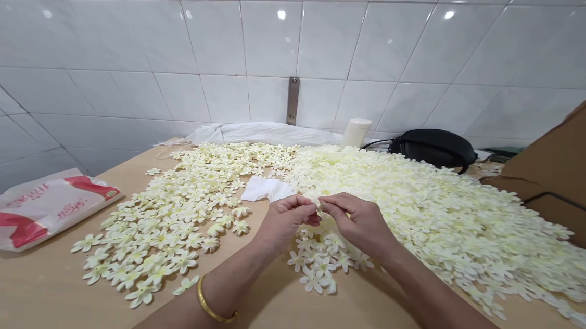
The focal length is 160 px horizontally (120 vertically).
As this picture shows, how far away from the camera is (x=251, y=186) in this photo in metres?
0.390

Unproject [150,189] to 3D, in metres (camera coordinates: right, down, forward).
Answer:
(-0.317, 0.073, 0.351)

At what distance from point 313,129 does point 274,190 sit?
0.329 m

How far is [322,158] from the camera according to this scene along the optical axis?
0.478 meters

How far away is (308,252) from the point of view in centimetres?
26.0

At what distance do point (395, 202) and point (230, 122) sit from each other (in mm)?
589

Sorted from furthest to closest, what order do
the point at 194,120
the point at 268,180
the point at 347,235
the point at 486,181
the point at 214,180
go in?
the point at 194,120 > the point at 486,181 > the point at 268,180 > the point at 214,180 > the point at 347,235

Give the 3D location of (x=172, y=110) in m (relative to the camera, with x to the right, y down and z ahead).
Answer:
(-0.443, -0.266, 0.568)

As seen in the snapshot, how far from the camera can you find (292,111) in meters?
0.548

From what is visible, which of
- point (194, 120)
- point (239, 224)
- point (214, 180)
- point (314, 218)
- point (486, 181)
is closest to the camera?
point (314, 218)

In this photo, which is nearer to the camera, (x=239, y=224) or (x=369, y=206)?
(x=369, y=206)

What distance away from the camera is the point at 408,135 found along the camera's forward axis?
535 mm

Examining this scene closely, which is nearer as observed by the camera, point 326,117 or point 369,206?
point 369,206

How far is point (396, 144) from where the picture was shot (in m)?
0.538

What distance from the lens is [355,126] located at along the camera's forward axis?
1.556 feet

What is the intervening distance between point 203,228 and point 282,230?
7.06 inches

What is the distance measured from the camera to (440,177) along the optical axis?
1.369ft

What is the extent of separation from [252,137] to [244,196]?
0.292m

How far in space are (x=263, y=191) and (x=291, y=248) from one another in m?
0.158

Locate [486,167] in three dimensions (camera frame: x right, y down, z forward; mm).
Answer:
(666, 10, 599)

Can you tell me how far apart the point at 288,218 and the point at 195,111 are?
608 millimetres

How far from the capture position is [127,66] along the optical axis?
458mm

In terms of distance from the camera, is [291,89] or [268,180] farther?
[291,89]
